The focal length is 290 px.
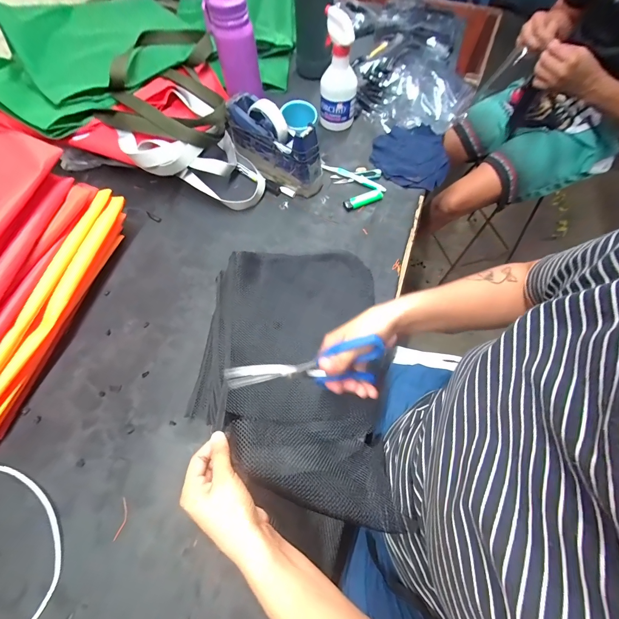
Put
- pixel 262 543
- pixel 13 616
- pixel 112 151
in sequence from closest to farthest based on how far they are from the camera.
pixel 262 543 → pixel 13 616 → pixel 112 151

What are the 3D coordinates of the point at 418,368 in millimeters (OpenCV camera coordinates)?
(202, 110, 528)

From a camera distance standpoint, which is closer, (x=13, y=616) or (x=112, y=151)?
(x=13, y=616)

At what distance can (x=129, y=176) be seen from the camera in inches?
24.52

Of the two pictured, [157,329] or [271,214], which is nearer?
[157,329]

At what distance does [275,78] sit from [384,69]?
332 mm

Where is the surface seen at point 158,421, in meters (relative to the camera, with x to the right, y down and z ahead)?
(-0.216, 0.160, 0.408)

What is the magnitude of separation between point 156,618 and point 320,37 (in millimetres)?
972

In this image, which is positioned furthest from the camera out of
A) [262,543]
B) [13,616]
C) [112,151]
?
[112,151]

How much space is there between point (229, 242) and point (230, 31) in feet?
1.302

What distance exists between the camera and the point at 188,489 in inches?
11.40

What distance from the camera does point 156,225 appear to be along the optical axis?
21.86 inches

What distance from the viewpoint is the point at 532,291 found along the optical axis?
32.6 centimetres

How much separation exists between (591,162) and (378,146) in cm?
67.8

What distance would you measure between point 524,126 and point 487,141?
0.096m

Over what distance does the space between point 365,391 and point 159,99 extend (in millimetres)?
695

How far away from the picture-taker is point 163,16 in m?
0.751

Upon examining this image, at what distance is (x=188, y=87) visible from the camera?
582 millimetres

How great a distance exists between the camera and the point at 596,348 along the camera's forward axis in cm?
18.9

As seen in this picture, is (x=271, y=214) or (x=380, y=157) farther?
(x=380, y=157)

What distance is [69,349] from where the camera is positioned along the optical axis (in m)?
0.447

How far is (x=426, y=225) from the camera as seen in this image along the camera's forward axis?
3.515 ft

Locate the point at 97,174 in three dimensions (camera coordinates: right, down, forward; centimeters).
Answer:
(-46.0, -29.3, 61.8)
